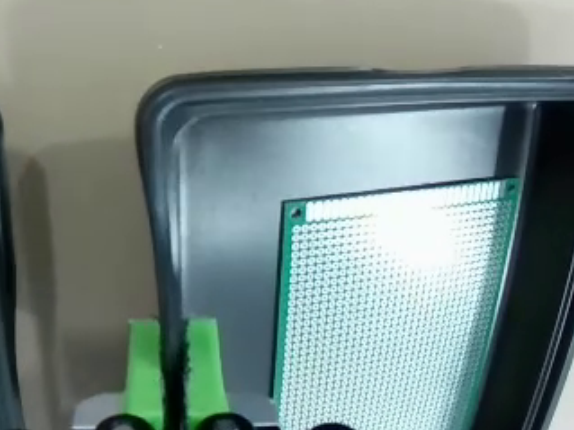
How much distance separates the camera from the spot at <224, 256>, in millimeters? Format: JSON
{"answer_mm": 170}
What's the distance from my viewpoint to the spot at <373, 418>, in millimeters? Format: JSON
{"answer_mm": 220}
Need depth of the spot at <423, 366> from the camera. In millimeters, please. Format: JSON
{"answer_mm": 218}
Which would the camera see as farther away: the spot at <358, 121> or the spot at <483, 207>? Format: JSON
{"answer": "spot at <483, 207>"}
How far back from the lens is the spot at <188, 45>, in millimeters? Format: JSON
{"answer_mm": 152}
